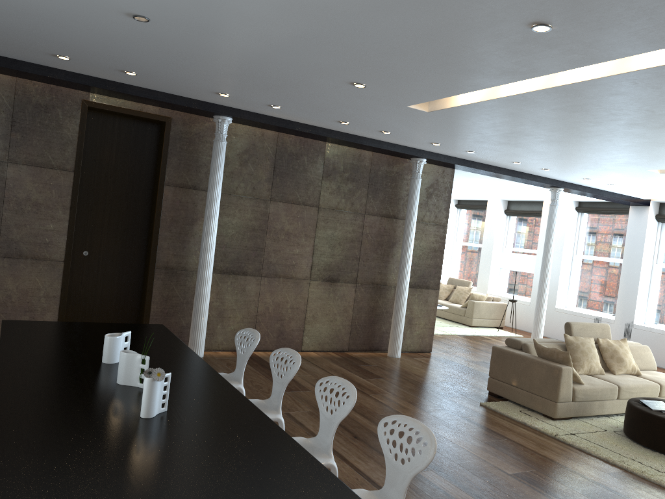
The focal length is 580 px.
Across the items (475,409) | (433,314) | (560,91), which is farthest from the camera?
(433,314)

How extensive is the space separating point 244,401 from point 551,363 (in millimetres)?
4145

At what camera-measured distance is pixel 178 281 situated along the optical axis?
7.04 metres

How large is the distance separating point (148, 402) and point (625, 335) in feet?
32.3

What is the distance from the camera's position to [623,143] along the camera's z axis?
240 inches

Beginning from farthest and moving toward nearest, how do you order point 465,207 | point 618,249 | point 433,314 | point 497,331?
1. point 465,207
2. point 497,331
3. point 618,249
4. point 433,314

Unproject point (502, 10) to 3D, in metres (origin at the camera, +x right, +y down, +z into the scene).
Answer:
(0.93, -1.30, 3.14)

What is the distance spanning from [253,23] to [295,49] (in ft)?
1.68

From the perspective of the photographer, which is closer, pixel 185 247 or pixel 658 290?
pixel 185 247

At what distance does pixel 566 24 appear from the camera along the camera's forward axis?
323 cm

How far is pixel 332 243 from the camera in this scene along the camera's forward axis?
26.4 ft

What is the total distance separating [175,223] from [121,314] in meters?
1.29

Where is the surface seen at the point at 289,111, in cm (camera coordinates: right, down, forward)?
(-49, -157, 657)

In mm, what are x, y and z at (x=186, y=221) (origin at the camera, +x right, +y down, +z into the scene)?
(-1786, -337, 7023)

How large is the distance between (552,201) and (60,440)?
9040 mm

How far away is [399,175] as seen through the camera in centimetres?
848

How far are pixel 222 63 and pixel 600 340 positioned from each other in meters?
5.57

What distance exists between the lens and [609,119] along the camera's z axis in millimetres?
5207

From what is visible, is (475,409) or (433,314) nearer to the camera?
(475,409)

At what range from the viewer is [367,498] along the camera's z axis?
2.77 meters

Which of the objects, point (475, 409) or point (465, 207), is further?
point (465, 207)

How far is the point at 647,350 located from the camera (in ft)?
25.2

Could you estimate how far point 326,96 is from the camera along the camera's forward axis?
5625 mm
